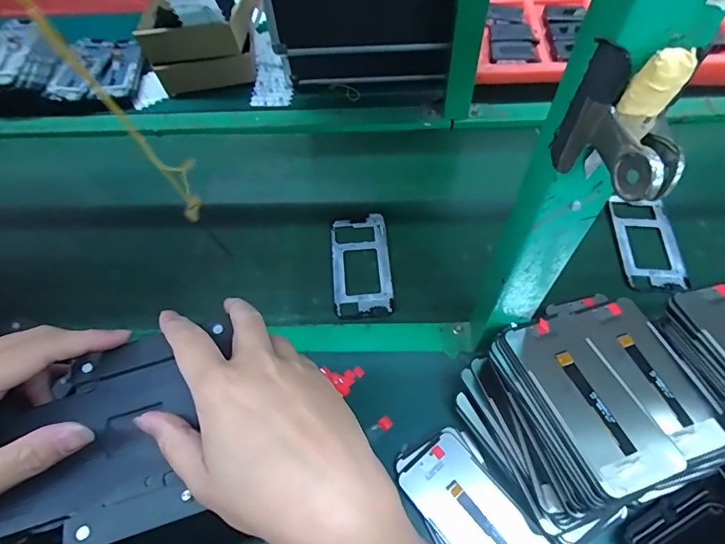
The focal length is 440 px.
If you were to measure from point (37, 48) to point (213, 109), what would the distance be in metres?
0.317

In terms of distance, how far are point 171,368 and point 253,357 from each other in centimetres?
7.6

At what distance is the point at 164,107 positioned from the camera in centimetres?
76.0

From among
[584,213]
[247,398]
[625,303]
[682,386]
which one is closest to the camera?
[247,398]

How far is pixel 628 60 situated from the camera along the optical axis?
0.188 meters

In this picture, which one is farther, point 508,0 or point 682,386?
point 508,0

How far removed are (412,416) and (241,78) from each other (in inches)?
25.38

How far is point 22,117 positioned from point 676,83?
37.14 inches

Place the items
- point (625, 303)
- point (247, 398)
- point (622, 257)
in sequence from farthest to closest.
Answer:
point (622, 257) > point (625, 303) > point (247, 398)

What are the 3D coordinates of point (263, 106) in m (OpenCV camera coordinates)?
(-0.170, -0.283, 0.748)

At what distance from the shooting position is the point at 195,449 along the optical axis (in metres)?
0.227

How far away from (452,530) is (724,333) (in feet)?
1.018

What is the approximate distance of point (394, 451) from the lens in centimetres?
44.5

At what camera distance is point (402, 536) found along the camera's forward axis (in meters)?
0.220

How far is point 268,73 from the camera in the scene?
0.792 m

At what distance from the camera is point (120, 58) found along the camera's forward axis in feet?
2.550

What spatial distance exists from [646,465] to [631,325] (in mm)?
158

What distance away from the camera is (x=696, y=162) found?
2.138ft

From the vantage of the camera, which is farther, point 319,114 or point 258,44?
point 258,44

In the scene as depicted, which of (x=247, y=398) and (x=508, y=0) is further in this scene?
(x=508, y=0)

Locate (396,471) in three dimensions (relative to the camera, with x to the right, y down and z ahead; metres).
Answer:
(0.034, 0.199, 0.435)

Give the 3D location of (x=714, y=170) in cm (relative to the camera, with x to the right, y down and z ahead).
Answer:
(52.3, -15.1, 64.9)

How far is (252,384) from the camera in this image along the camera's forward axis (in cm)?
22.4
